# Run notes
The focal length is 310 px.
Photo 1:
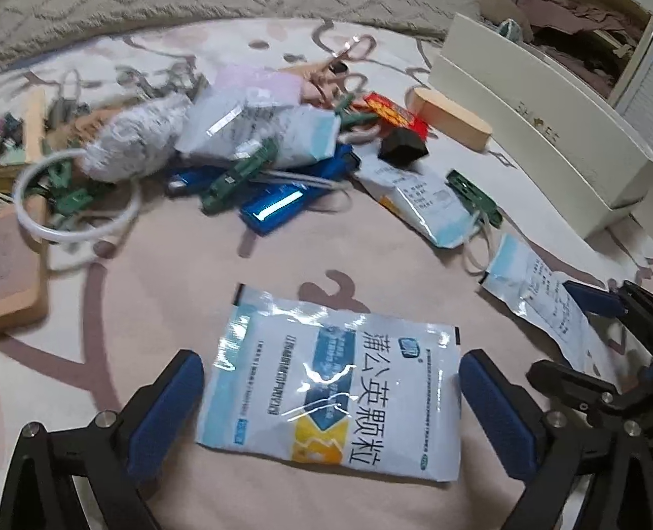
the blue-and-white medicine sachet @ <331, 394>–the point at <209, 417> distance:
4.7 centimetres
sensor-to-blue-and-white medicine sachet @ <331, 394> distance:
10.9 centimetres
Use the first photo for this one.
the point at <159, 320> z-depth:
11.8 centimetres
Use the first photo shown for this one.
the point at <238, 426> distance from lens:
9.9 centimetres
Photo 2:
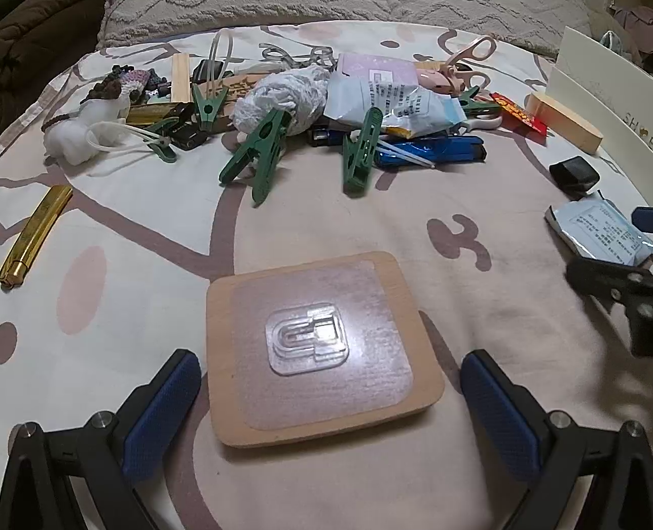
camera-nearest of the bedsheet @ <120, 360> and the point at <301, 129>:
the bedsheet @ <120, 360>
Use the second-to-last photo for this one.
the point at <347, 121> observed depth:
21.0 centimetres
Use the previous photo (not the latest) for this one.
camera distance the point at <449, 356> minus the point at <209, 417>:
2.8 centimetres
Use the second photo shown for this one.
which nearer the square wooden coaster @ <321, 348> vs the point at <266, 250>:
the square wooden coaster @ <321, 348>
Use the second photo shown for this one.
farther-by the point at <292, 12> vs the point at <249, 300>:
35.1 centimetres
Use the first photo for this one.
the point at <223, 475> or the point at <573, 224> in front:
the point at <223, 475>
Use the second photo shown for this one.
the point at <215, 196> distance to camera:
15.8 centimetres
